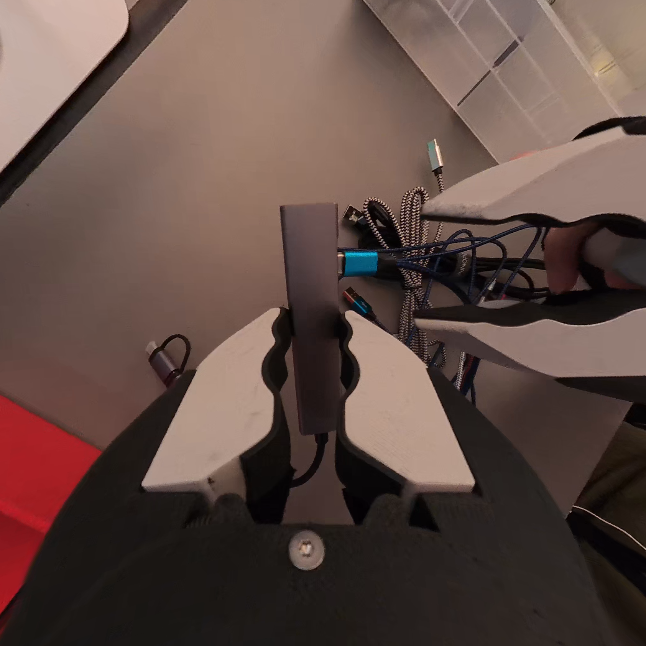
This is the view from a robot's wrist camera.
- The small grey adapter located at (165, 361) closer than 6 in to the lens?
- no
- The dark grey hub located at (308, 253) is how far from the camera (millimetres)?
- roughly 121 mm
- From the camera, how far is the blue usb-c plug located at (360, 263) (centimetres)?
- roughly 12.7 cm
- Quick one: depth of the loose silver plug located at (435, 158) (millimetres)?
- roughly 278 mm
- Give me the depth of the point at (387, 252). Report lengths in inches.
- roughly 10.4 in
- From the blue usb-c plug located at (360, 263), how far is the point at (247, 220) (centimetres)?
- roughly 16.3 cm
